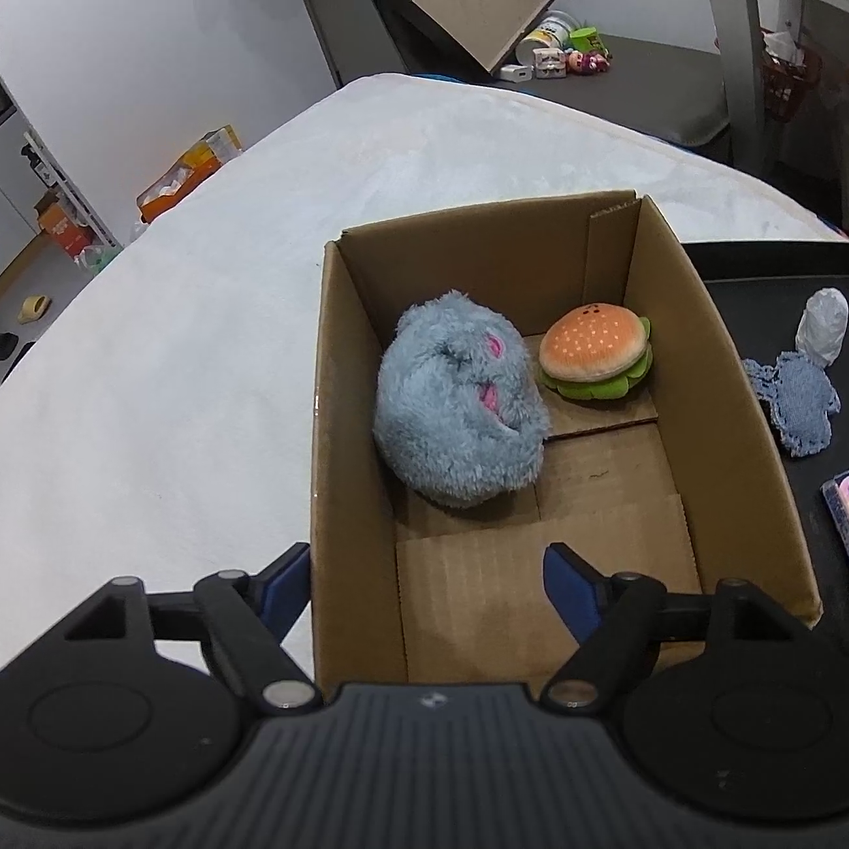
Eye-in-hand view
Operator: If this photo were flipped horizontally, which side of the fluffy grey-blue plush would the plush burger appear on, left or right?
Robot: Left
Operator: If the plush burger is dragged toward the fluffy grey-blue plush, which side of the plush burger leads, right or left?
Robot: Left
